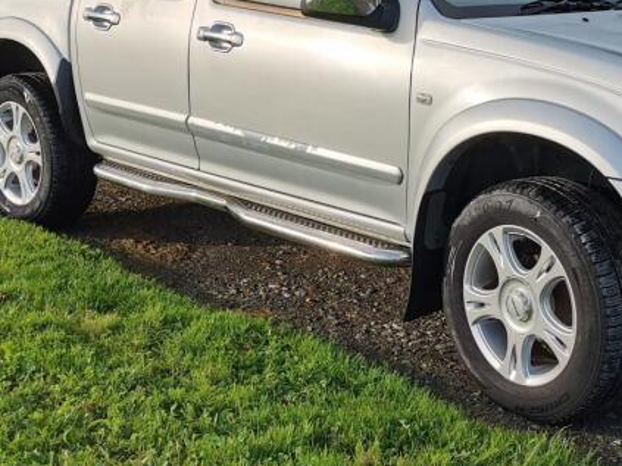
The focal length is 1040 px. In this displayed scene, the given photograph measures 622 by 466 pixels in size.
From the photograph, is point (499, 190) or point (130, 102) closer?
point (499, 190)

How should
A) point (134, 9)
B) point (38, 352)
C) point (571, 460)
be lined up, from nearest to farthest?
point (571, 460)
point (38, 352)
point (134, 9)

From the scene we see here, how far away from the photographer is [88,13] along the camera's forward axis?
17.2ft

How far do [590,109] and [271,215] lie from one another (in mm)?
1662

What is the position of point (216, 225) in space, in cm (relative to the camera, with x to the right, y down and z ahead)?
(-52, -5, 601)

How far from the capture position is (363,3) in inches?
154

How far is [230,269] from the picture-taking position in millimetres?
5301

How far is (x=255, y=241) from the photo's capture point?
573 cm

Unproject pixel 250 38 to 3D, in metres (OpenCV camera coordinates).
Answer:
(-0.25, -0.82, 4.43)

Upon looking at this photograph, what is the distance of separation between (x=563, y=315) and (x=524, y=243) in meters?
0.29

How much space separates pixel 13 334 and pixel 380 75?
169 centimetres

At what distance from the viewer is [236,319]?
4.33 meters

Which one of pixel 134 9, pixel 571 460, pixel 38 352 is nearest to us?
pixel 571 460

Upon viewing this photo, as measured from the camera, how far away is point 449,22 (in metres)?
3.82

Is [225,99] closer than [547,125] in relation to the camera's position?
No

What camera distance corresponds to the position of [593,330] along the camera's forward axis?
3339 millimetres

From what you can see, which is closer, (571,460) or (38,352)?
(571,460)

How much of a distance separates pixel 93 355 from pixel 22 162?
2.18 meters

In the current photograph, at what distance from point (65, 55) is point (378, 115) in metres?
2.13

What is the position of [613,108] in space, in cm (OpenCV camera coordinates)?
(100, -41, 332)

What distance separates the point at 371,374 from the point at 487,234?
67cm

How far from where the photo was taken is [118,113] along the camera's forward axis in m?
5.23

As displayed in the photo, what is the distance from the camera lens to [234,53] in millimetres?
4509
